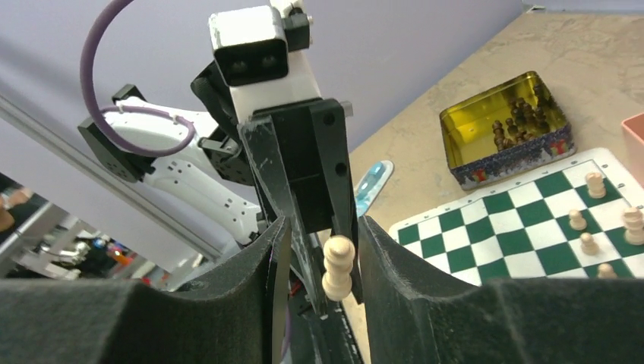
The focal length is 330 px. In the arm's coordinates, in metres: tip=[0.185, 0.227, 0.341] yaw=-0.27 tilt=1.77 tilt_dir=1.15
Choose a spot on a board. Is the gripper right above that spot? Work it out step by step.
Board: pixel (497, 234)
Where the gripper would land: (347, 243)
Gap right in the image ≈ 0.058 m
Gap up in the image ≈ 0.212 m
Image right, in the arm's axes = (cos(yaw), sin(yaw)) = (cos(-0.27), sin(-0.27)) = (0.964, -0.267)
Image up, in the arm's axes = (-sin(yaw), cos(yaw)) = (0.267, 0.964)
Move = gap right × image right + gap up × image up = 0.058 × (0.964, -0.267) + 0.212 × (0.267, 0.964) = (0.113, 0.189) m
Target = tip + move = (0.185, 0.227) + (0.113, 0.189) = (0.298, 0.416) m
Length of the move = √(0.113² + 0.189²) = 0.220 m
Lined up (within 0.02 m)? 0.220 ≥ 0.02, so no
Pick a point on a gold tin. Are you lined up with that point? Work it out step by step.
Gold tin: pixel (484, 162)
Where the gripper would land: (347, 243)
Gap right in the image ≈ 0.092 m
Gap up in the image ≈ 0.307 m
Image right, in the arm's axes = (cos(yaw), sin(yaw)) = (cos(-0.27), sin(-0.27)) = (0.964, -0.267)
Image up, in the arm's axes = (-sin(yaw), cos(yaw)) = (0.267, 0.964)
Move = gap right × image right + gap up × image up = 0.092 × (0.964, -0.267) + 0.307 × (0.267, 0.964) = (0.171, 0.271) m
Target = tip + move = (0.185, 0.227) + (0.171, 0.271) = (0.356, 0.498) m
Length of the move = √(0.171² + 0.271²) = 0.320 m
Lined up (within 0.02 m)? 0.320 ≥ 0.02, so no
